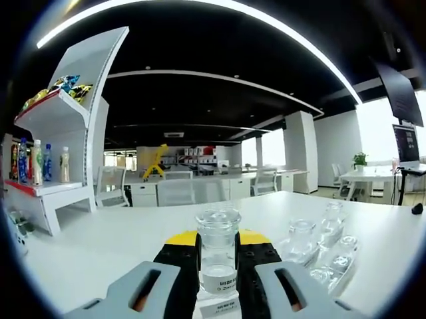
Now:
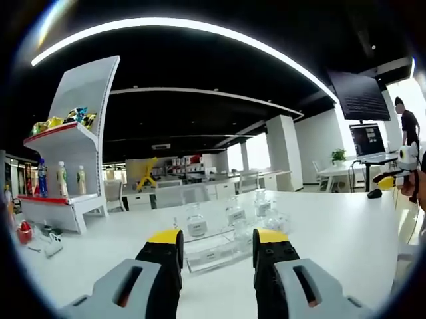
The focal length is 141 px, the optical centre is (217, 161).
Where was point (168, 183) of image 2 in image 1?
[176, 173]
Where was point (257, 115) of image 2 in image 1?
[276, 108]
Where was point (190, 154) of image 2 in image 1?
[203, 145]
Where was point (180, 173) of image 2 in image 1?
[192, 163]
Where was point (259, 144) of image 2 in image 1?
[276, 140]
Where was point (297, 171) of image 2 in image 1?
[314, 171]
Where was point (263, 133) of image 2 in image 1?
[281, 129]
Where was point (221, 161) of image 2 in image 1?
[234, 155]
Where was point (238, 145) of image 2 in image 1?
[254, 139]
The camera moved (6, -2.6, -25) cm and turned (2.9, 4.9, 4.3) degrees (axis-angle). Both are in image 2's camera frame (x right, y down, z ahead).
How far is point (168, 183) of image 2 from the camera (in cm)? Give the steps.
Same point in image 1: (176, 173)
Lens distortion: small
Corrected for the turn = (176, 173) rotated by (-2.9, -4.9, -4.3) degrees = (164, 184)
Shift in x = 164 - 168 = -4 px, too small to triangulate
Depth ≈ 210.7 cm
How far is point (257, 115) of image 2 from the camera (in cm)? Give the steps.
Same point in image 1: (276, 108)
Lens distortion: too large to triangulate
Depth ≈ 438.1 cm
